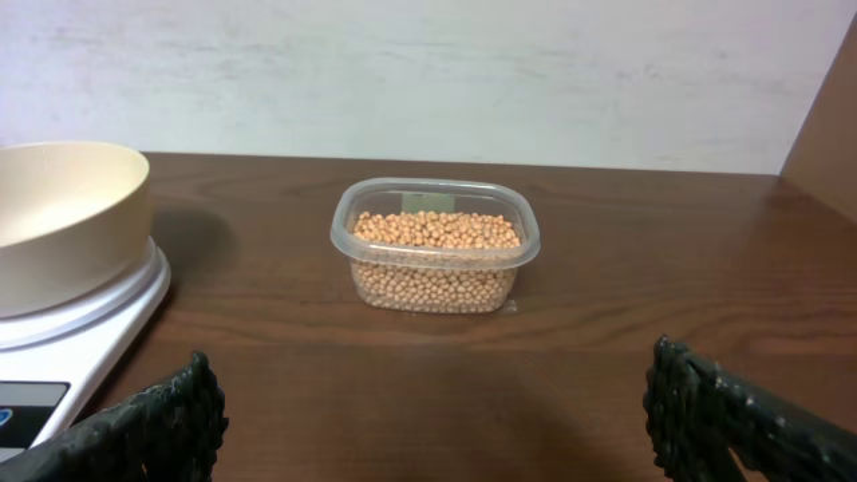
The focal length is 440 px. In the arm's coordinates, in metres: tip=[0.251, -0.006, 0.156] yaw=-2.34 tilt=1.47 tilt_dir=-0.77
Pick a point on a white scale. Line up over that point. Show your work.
White scale: pixel (67, 360)
Going straight down, the gripper lands: below the image
Gap right in the image: about -0.218 m
Gap up in the image: about 0.127 m
Image right, in the arm's axes = (cos(yaw), sin(yaw)) = (cos(-2.34), sin(-2.34)) = (-0.696, -0.718)
Image up, in the arm's axes = (-sin(yaw), cos(yaw)) = (0.718, -0.696)
Move = gap right * image right + gap up * image up = -0.218 * (-0.696, -0.718) + 0.127 * (0.718, -0.696) = (0.243, 0.068) m
New position = tip + move = (0.251, -0.006) + (0.243, 0.068) = (0.494, 0.062) m
Length of the move = sqrt(0.243^2 + 0.068^2) = 0.252 m
Lined up before the move (within 0.02 m)? 0.252 >= 0.02, so no
